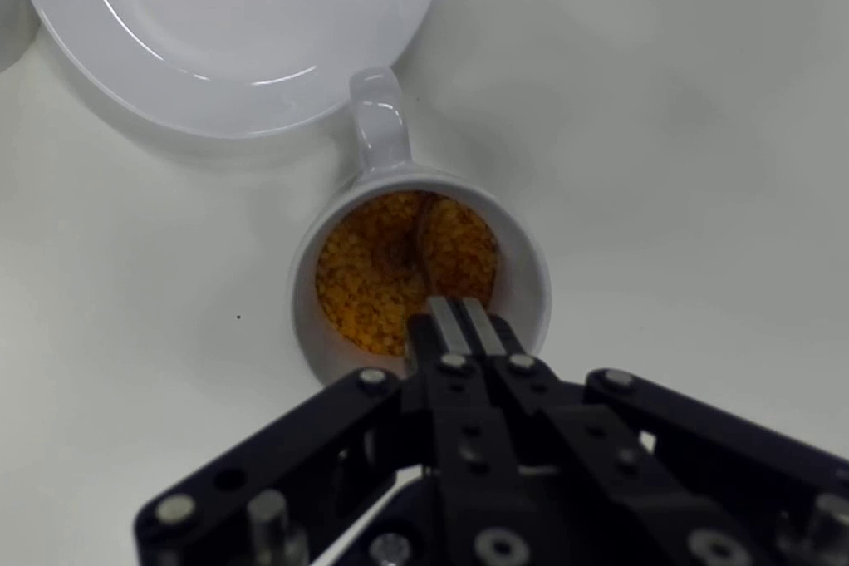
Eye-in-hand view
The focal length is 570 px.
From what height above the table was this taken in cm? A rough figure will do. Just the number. 29
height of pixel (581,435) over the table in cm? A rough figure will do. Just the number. 20
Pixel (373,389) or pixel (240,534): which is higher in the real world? pixel (240,534)
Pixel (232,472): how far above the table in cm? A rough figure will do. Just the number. 20
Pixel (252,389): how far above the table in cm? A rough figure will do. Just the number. 0
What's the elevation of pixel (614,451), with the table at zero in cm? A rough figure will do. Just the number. 20
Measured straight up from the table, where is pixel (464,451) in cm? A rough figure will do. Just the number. 21
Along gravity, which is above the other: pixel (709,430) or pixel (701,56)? pixel (709,430)
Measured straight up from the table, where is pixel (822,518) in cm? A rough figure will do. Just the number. 21
